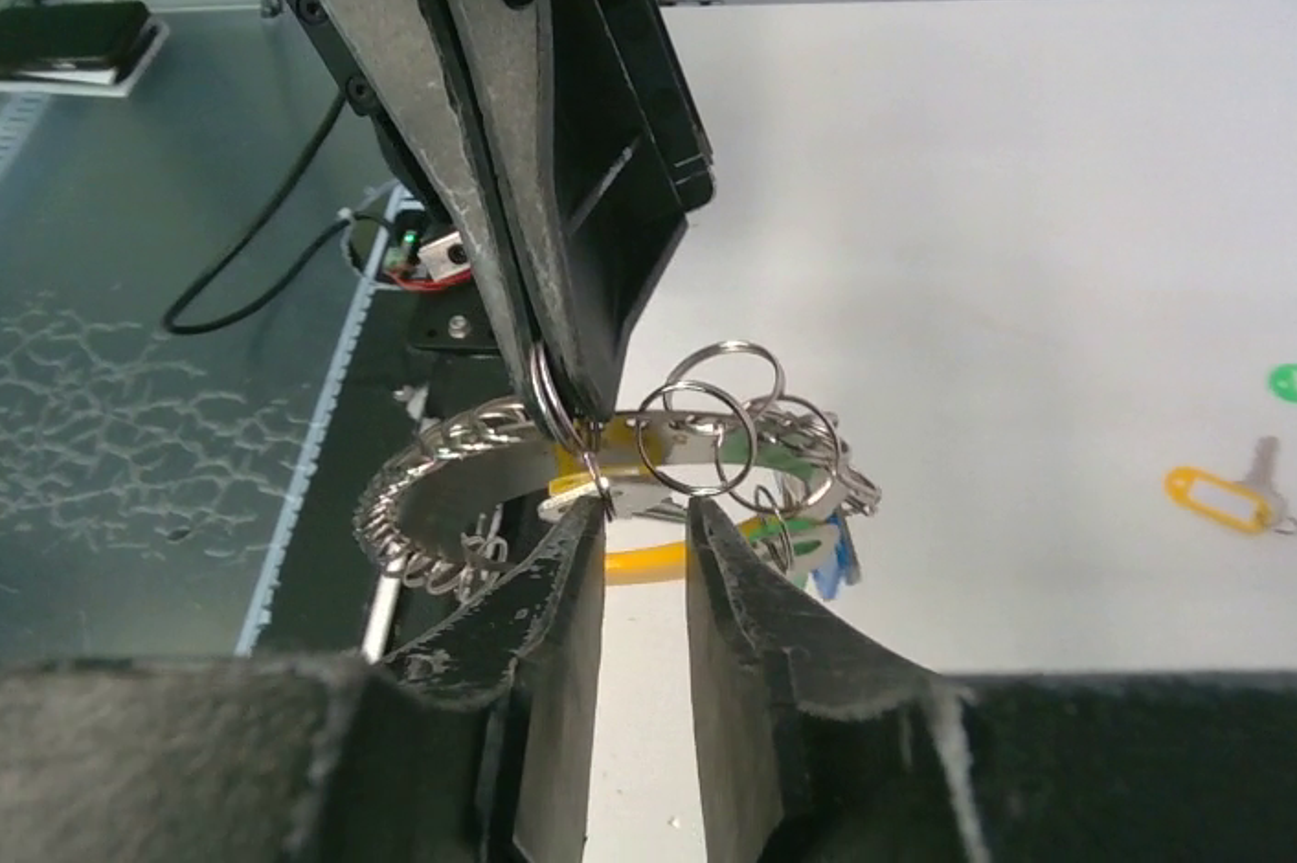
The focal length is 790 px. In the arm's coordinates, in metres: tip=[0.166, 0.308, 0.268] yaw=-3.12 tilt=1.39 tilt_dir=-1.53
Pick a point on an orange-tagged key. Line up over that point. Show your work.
Orange-tagged key: at (1206, 494)
Spot straight below the gripper: (643, 513)
Gap right in the picture ~ 0.255 m
Gap up in the picture ~ 0.104 m
Picture right, in the arm's axes = (cos(yaw), sin(yaw)) = (cos(-3.12), sin(-3.12)) = (-1.000, -0.022)
Picture up, in the arm's axes = (-sin(yaw), cos(yaw)) = (0.022, -1.000)
Move = gap right * picture right + gap up * picture up = 0.255 * (-1.000, -0.022) + 0.104 * (0.022, -1.000) = (-0.253, -0.110) m
Target = tip + move = (0.166, 0.308) + (-0.253, -0.110) = (-0.087, 0.198) m
Distance to move = sqrt((-0.253)**2 + (-0.110)**2) = 0.276 m
Lined up before moving (within 0.02 m)? 0.276 >= 0.02, so no
